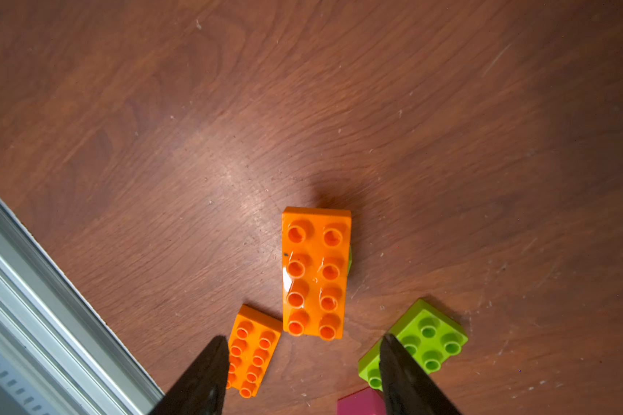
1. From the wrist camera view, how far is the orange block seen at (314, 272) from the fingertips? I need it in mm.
32 mm
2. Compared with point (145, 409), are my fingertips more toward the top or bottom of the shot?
top
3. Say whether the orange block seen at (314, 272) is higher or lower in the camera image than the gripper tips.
higher
